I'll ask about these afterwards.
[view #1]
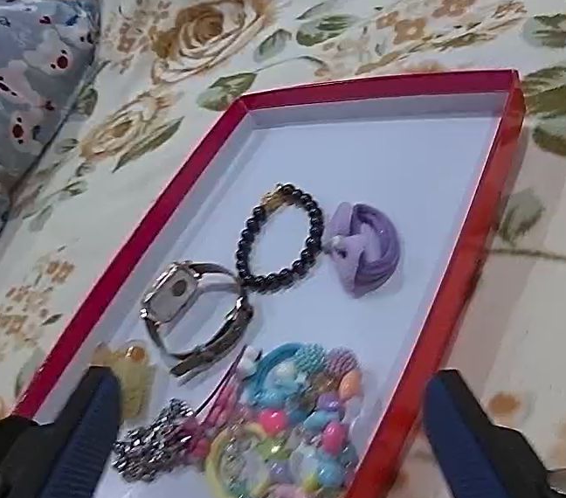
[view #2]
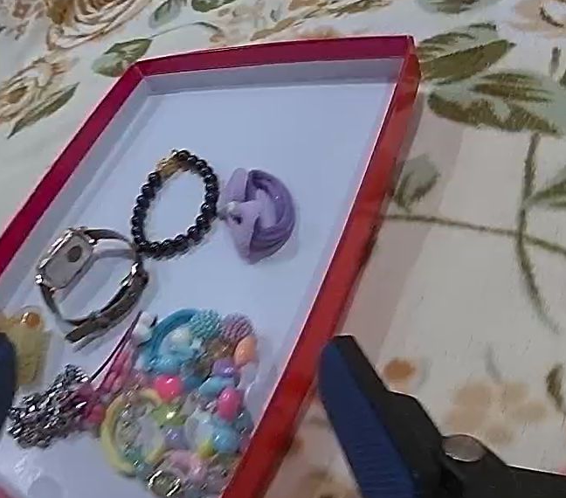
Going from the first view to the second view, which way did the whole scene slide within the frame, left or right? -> Left.
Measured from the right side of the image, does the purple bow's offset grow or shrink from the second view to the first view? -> Shrink.
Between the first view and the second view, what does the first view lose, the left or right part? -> Right.
